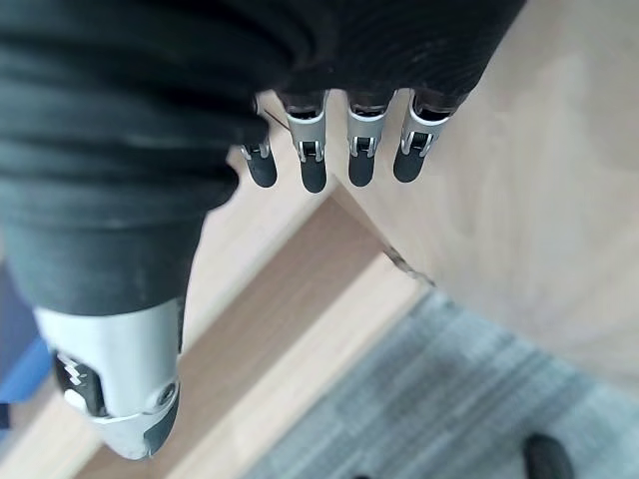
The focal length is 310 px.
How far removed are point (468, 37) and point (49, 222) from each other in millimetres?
85

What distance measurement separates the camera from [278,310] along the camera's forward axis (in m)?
0.719

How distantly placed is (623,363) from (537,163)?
0.344 meters

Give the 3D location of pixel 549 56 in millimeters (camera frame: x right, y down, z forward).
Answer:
(77, -61, 97)

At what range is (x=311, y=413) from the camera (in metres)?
0.699

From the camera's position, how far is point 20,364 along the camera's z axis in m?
0.354

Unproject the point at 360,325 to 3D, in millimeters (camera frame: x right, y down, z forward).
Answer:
(116, 144, 626)

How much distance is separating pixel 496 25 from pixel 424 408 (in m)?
0.667

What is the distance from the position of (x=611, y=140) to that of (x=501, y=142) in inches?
1.68

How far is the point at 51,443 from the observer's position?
359mm

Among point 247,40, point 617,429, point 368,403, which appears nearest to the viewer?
point 247,40

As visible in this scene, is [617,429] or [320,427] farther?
[320,427]

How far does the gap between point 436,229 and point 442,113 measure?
0.223 meters

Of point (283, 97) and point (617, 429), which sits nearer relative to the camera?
point (283, 97)

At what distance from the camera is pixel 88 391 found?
0.223 feet

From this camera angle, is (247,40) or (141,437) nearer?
(247,40)

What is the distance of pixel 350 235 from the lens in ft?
2.239

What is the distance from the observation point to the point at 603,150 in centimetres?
11.5

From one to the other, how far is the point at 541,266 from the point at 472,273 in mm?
139

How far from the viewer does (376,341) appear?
2.167 feet

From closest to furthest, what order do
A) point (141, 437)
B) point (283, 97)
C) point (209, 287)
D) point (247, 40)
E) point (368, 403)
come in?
1. point (247, 40)
2. point (141, 437)
3. point (283, 97)
4. point (209, 287)
5. point (368, 403)

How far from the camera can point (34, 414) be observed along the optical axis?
1.273 ft

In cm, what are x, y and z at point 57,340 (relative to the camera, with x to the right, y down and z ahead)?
(-5.0, 1.8, 6.5)
